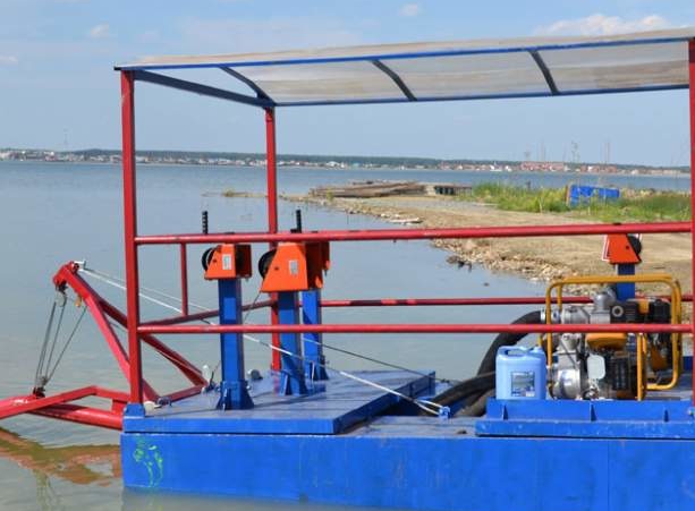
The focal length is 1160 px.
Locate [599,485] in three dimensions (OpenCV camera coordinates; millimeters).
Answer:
(1310, 1199, 5972)

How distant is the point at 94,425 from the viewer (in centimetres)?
851

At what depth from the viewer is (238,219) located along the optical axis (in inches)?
1848

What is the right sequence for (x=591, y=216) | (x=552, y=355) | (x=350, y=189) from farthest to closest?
(x=350, y=189), (x=591, y=216), (x=552, y=355)

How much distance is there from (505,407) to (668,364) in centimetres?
164

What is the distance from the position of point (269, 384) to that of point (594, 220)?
88.7 feet

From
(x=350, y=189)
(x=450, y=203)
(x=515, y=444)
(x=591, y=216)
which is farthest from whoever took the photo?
(x=350, y=189)

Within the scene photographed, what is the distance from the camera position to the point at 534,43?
19.6 ft

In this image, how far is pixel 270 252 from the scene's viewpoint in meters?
7.76

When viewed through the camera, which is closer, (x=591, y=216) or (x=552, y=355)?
(x=552, y=355)

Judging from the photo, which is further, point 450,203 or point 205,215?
point 450,203

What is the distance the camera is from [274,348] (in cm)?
730

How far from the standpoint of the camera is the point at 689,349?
39.7ft

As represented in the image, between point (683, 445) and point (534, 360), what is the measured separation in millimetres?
942

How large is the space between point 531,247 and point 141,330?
802 inches

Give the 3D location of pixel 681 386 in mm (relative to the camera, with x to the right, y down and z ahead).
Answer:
(2036, 799, 6980)

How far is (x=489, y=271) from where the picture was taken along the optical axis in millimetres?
23693

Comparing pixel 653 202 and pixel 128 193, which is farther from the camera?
pixel 653 202

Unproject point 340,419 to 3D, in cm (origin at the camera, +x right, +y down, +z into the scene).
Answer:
(-4, 93, 653)

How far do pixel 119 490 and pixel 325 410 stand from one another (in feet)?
5.44

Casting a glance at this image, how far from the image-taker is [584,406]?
604cm

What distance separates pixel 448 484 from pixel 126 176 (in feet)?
8.18

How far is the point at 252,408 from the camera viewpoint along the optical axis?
23.1ft
